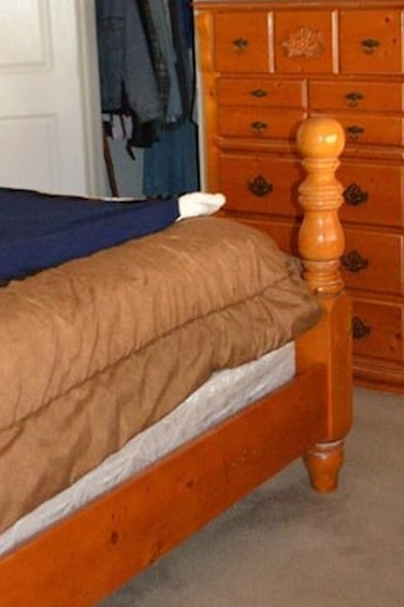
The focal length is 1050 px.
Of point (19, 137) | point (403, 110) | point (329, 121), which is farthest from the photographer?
point (19, 137)

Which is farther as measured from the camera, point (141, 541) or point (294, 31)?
point (294, 31)

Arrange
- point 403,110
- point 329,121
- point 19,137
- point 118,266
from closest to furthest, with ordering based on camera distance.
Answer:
point 118,266, point 329,121, point 403,110, point 19,137

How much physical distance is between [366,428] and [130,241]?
1170mm

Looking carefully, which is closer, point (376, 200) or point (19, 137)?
point (376, 200)

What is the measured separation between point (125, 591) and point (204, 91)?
1784 millimetres

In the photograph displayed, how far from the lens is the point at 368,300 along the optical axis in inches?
135

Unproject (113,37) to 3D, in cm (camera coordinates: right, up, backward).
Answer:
(-40, 120, -464)

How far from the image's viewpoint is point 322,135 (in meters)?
2.52

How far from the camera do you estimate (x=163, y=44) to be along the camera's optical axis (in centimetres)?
472

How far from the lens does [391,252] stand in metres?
3.32

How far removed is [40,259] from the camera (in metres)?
2.25

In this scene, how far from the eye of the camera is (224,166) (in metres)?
3.62

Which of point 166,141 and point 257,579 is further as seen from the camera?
point 166,141

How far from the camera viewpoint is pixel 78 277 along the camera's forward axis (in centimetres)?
210

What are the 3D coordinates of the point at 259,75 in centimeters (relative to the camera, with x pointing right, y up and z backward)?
(19, 76, -344)

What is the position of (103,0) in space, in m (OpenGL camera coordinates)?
(-0.45, 1.36, -4.59)

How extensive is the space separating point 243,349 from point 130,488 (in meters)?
0.41

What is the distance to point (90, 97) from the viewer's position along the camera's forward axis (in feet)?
14.6

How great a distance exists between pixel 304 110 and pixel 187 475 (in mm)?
1524

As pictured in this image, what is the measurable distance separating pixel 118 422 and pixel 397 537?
2.99 ft

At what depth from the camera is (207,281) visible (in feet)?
7.46

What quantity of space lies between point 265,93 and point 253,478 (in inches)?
56.9
